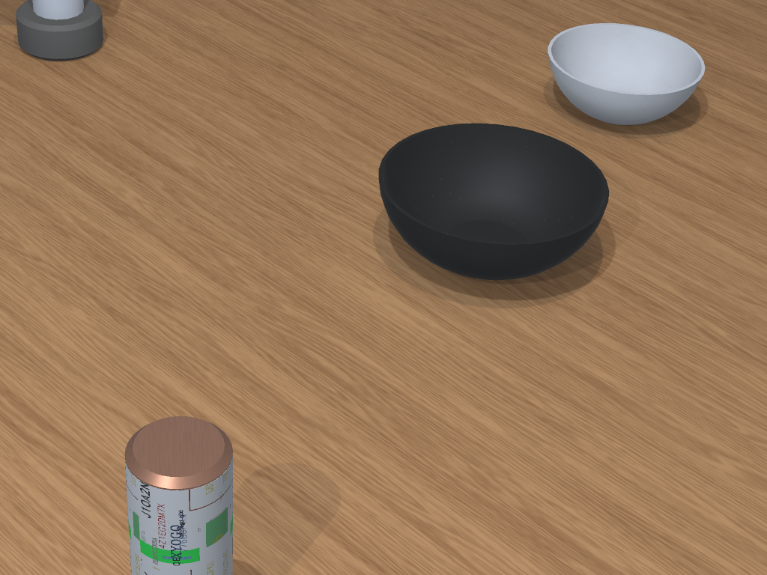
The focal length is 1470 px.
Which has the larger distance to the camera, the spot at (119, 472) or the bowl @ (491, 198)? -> the bowl @ (491, 198)
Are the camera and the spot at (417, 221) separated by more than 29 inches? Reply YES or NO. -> YES
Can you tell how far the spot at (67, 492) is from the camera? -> 34.8 inches
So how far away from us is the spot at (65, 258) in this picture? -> 42.6 inches
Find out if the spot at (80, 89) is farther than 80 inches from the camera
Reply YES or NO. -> NO
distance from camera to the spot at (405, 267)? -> 43.3 inches
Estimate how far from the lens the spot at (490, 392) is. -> 38.8 inches
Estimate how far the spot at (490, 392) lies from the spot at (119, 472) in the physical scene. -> 9.9 inches
